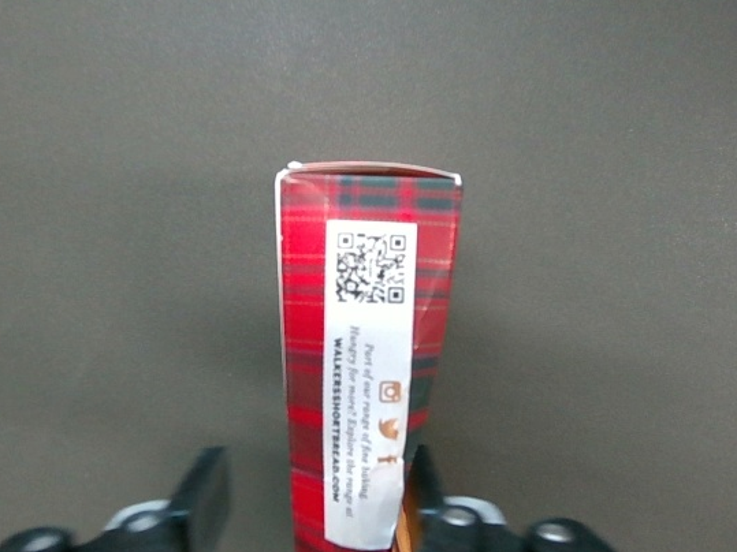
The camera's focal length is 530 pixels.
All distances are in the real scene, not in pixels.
The spot at pixel x=428, y=201 and the spot at pixel x=338, y=443 sit about 0.06 m from each other.
Along the camera's viewing axis, the spot at pixel x=536, y=21 is 0.21 m out.
The spot at pixel x=361, y=89 and the spot at pixel x=512, y=191 are 0.07 m apart.
The photo places the spot at pixel x=286, y=223 at a depth of 0.11 m.
The camera sees the spot at pixel x=345, y=166 at a depth of 0.12 m.
